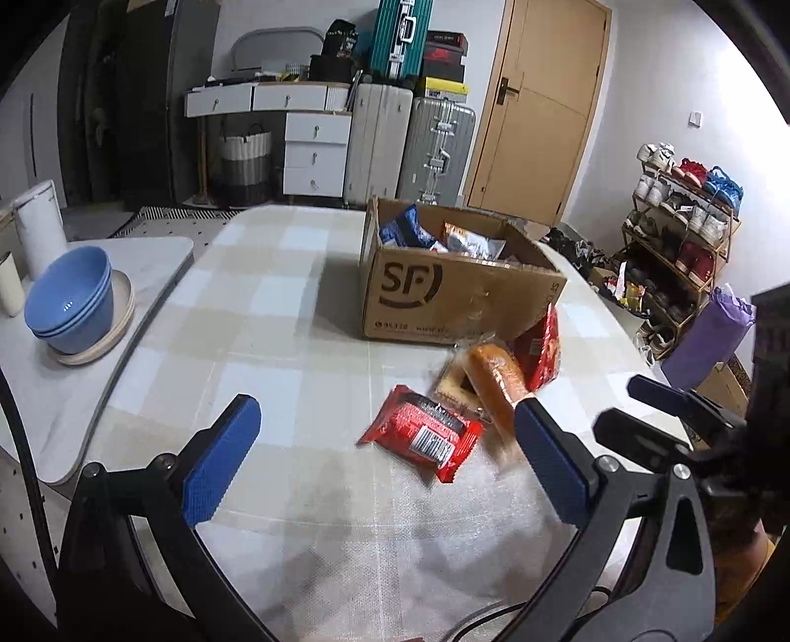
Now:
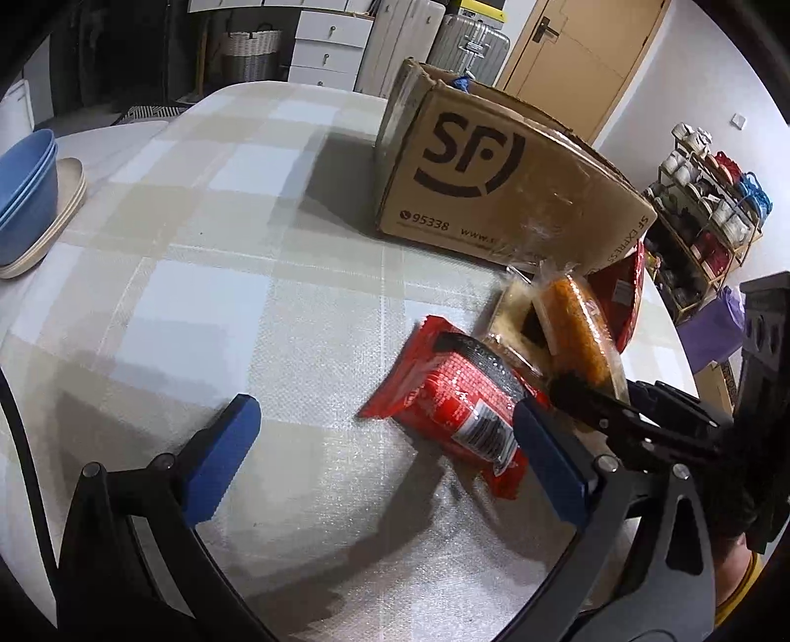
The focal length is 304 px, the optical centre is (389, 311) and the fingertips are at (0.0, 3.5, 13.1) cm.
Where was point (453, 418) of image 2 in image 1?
[407, 436]
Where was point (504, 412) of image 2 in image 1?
[440, 432]
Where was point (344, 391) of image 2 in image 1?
[349, 431]
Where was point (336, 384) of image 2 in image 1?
[345, 427]
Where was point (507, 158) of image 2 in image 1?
[433, 279]
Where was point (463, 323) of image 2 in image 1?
[421, 386]
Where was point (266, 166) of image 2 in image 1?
[284, 292]
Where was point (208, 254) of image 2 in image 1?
[257, 358]
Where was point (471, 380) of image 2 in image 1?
[417, 416]
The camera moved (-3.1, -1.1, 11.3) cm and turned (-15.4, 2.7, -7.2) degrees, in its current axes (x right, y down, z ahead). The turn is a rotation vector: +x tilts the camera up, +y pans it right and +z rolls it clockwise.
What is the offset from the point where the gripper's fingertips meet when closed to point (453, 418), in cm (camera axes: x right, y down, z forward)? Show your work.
Same point in image 1: (407, 436)
Lens distortion: small
With the camera's turn undone = (407, 436) rotated by (15.4, -2.7, 7.2) degrees = (382, 348)
Parallax in x = 382 - 453 = -71 px
Pixels from centre = 382 - 389 = -7 px
Depth = (focal length * move right - pixels from centre * move ahead) / parallax = (304 * (-3.1) - (-7) * 11.3) / (-71) = (-942.4 - (-79.1)) / (-71) = -863.3 / (-71) = 12.2 cm
Right of the camera ≈ 2.8 cm
Down from the camera ≈ 4.6 cm
Offset = (right, down, depth) - fingertips = (2.8, 4.6, 12.2) - (0.0, 3.5, 13.1) = (2.8, 1.1, -0.9) cm
Between the fingers? maybe
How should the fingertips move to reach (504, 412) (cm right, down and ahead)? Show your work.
Same point in image 1: (440, 432)
Lens distortion: too large to triangulate
Estimated depth ≈ 12.8 cm
Right of the camera ≈ 5.4 cm
Down from the camera ≈ 4.7 cm
Offset = (right, down, depth) - fingertips = (5.4, 4.7, 12.8) - (0.0, 3.5, 13.1) = (5.4, 1.2, -0.3) cm
Between the fingers? no
